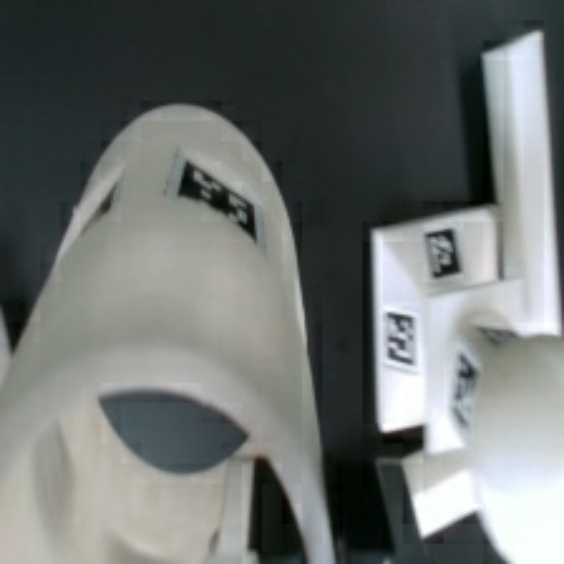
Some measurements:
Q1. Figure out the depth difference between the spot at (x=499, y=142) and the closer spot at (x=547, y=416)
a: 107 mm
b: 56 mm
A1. a

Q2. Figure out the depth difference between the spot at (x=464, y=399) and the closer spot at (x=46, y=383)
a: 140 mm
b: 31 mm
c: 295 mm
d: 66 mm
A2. a

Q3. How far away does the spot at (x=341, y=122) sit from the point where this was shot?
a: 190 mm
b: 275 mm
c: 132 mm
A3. b

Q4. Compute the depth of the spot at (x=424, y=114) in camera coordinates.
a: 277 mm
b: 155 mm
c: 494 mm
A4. a

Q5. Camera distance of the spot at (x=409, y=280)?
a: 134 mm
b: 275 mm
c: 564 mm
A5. b

